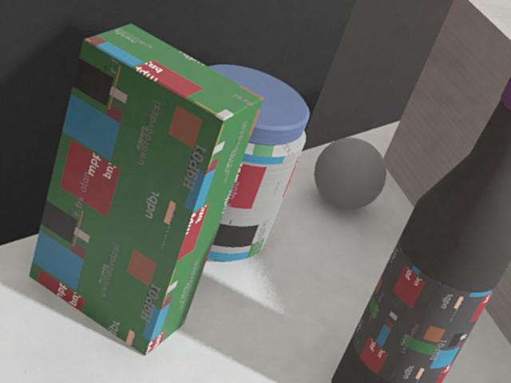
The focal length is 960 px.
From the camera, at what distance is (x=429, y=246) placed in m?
0.510

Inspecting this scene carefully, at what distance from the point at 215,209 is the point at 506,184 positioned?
159 millimetres

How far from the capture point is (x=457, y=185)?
0.503 m

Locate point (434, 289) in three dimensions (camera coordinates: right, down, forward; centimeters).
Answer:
(9.7, 5.3, 51.6)

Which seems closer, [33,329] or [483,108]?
[33,329]

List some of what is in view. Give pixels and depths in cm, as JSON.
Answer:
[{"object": "box", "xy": [140, 183], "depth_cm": 52.1}]

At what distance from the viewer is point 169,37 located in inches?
45.72

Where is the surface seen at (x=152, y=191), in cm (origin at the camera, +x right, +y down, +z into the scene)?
(-5.6, 0.0, 51.9)

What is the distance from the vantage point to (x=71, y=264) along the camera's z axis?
0.570 meters

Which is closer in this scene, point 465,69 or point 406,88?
point 465,69

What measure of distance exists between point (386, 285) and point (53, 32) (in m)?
0.599

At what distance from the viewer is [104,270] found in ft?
1.829

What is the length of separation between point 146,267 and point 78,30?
1.844 feet

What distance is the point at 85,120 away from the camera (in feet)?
1.723

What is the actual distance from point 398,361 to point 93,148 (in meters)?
0.210

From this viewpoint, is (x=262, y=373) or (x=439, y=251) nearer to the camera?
(x=439, y=251)

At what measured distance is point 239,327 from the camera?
614 millimetres

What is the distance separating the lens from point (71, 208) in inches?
21.80
